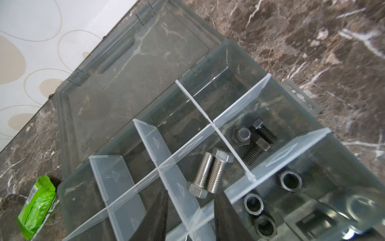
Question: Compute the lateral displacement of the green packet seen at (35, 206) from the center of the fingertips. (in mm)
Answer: 266 mm to the left

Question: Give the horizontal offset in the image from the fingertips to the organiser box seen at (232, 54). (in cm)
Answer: 5.4 cm to the right

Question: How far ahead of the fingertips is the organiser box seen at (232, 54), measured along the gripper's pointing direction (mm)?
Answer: Around 124 mm

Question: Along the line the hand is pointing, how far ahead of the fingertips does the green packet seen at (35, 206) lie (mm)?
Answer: Around 87 mm

